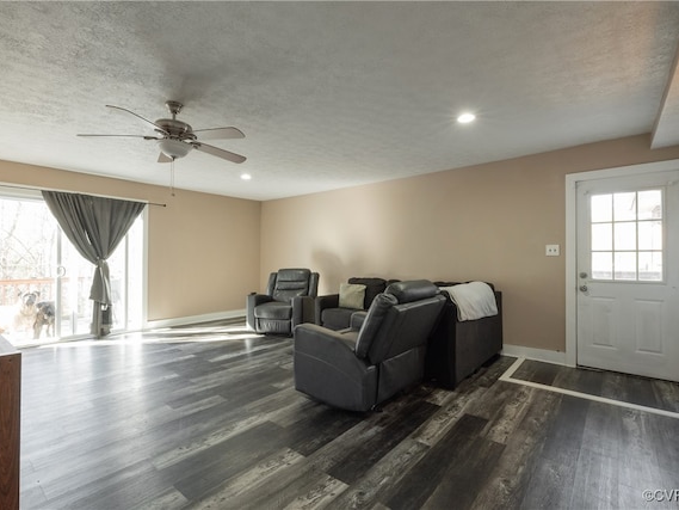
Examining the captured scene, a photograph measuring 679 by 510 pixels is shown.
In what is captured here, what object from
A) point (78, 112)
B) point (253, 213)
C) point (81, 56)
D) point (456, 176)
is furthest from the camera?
point (253, 213)

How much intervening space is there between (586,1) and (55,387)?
4.77 meters

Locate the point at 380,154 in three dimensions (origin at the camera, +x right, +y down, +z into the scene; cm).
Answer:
(49, -121, 396)

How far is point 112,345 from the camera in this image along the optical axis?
4.43 meters

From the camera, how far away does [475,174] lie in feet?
14.3

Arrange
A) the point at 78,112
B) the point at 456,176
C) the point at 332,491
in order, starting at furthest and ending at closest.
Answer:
the point at 456,176 > the point at 78,112 > the point at 332,491

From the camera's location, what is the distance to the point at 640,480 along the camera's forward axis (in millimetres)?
1820

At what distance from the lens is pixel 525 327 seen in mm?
3967

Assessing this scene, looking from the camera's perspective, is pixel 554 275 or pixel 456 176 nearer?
pixel 554 275

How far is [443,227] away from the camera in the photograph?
4641mm

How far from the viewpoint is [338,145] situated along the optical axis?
363cm

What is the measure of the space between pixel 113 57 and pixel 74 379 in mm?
2977

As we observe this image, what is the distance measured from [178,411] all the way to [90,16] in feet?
8.64

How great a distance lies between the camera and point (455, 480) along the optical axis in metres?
1.81

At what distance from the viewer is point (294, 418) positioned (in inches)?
97.9

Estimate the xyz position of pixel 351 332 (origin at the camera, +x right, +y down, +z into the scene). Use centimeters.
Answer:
(10, 67, 282)

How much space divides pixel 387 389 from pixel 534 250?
2581 mm

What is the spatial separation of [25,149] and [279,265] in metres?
4.21

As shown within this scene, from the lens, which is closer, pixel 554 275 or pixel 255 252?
pixel 554 275

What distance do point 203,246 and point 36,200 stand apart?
8.07 feet

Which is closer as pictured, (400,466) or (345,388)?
(400,466)

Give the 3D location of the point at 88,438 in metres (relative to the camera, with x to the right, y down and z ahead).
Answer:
(-1.69, 1.24, 2.19)

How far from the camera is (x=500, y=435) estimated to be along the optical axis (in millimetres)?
2263
